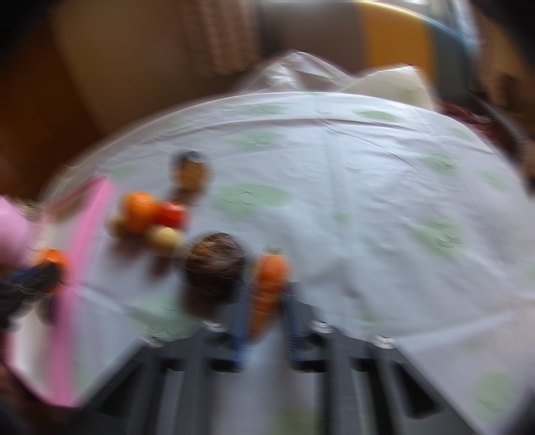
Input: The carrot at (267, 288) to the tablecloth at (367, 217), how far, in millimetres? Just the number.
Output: 97
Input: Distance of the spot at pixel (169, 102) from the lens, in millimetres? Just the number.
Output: 1011
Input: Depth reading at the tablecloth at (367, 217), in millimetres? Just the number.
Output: 149
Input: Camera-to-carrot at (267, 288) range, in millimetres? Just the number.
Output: 116
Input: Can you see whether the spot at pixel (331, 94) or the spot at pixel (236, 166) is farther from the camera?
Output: spot at pixel (331, 94)
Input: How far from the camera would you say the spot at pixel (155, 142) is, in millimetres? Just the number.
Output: 284
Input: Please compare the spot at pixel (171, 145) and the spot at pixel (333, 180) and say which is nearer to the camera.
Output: spot at pixel (333, 180)
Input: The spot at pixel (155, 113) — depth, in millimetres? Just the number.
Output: 1078
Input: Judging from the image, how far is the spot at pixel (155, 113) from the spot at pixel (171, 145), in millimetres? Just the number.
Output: 1226
